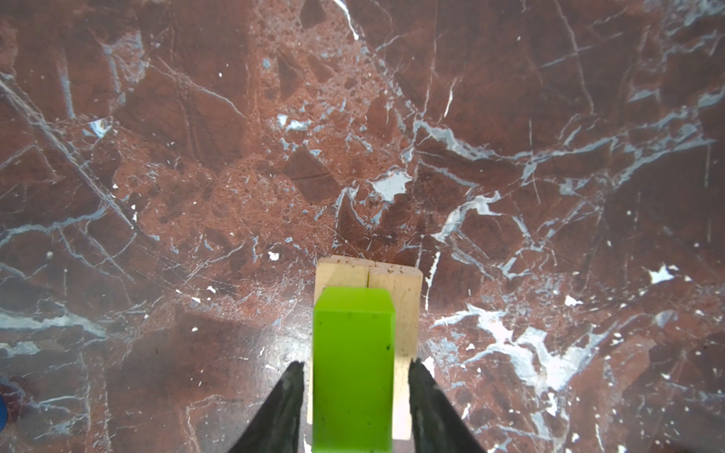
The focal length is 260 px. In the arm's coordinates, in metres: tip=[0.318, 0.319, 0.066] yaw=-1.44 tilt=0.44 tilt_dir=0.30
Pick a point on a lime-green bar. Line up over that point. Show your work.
Lime-green bar: at (354, 372)
Where the gripper would land: (350, 374)
Gap right in the image ≈ 0.002 m
Gap up in the image ≈ 0.003 m
Image right, in the arm's axes = (cos(yaw), sin(yaw)) = (cos(-1.44), sin(-1.44)) = (0.130, -0.991)
Image up, in the arm's axes = (-sin(yaw), cos(yaw)) = (0.991, 0.130)
Move = gap right * image right + gap up * image up = 0.002 * (0.130, -0.991) + 0.003 * (0.991, 0.130) = (0.003, -0.002) m
Target = tip + move = (0.318, 0.319) + (0.003, -0.002) = (0.321, 0.317) m
Distance to move = sqrt(0.003^2 + (-0.002)^2) = 0.004 m
Lined up before moving (within 0.02 m)? 0.004 < 0.02, so yes
